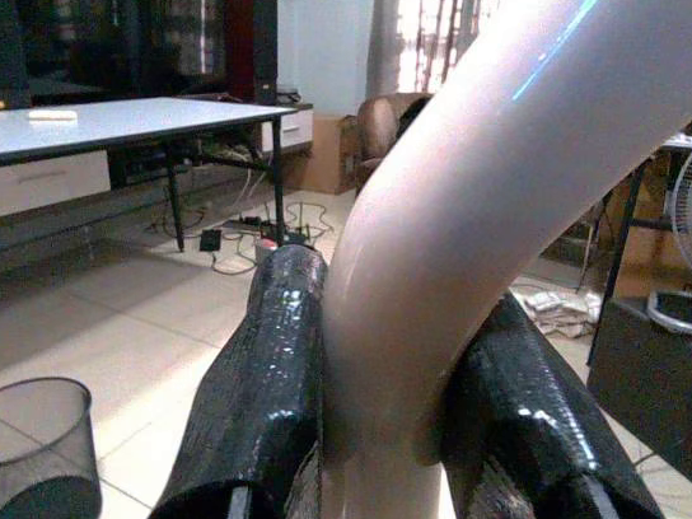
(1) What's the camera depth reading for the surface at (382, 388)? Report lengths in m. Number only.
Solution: 0.068
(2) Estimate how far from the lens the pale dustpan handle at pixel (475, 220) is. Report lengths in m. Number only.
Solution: 0.059
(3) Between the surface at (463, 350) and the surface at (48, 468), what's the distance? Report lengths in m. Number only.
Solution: 0.972
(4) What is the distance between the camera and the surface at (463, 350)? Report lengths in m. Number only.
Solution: 0.068
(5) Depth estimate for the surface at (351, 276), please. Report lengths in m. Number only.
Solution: 0.066
